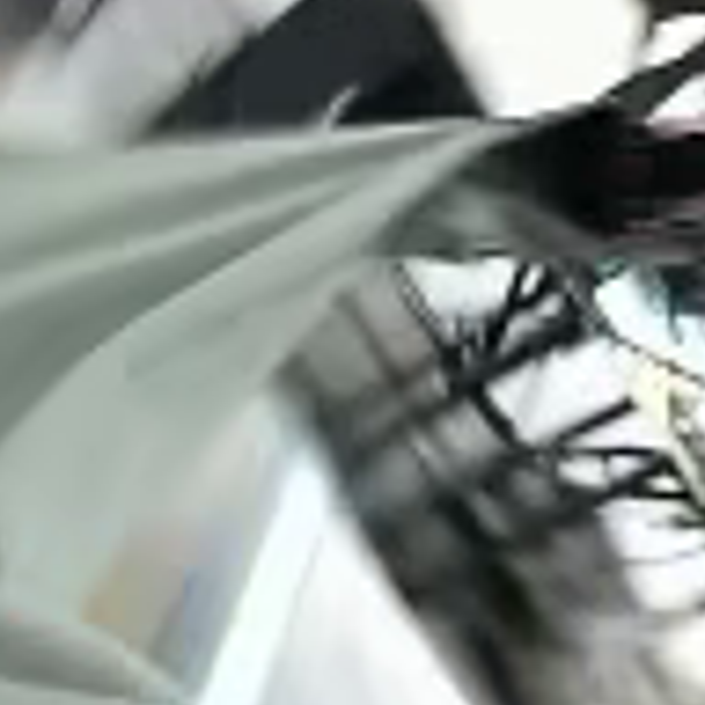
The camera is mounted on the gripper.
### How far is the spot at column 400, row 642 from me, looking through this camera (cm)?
Around 128.8 cm.

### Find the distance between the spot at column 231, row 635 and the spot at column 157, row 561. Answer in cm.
Around 7.0 cm.

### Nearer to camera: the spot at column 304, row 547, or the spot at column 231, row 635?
The spot at column 231, row 635.

